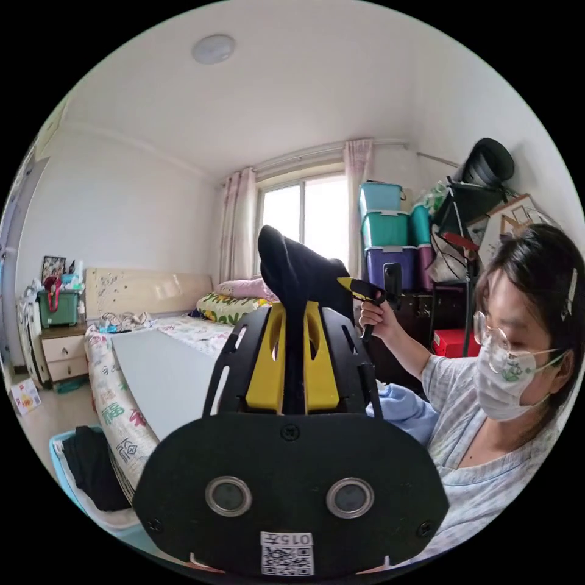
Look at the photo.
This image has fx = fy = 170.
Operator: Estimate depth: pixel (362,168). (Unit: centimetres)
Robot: 196.7
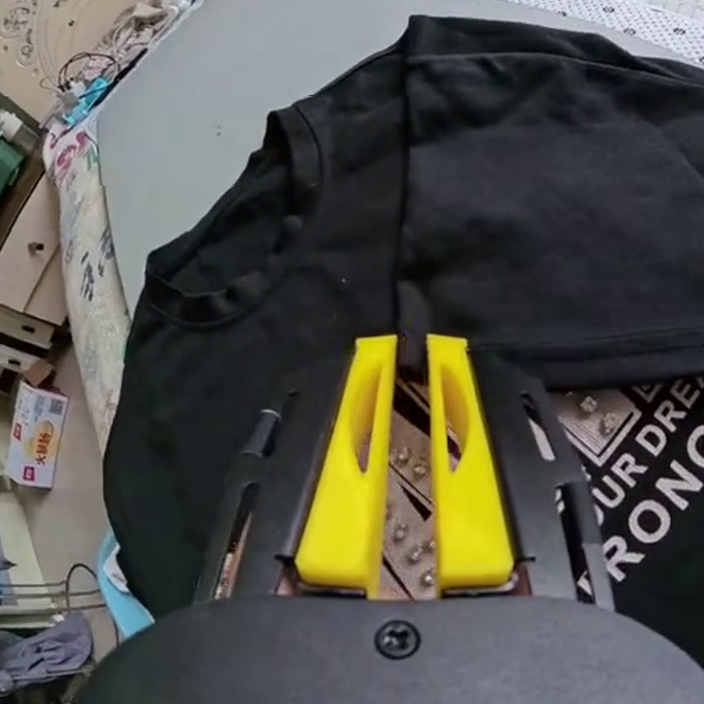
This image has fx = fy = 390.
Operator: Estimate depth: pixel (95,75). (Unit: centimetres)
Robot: 109.0
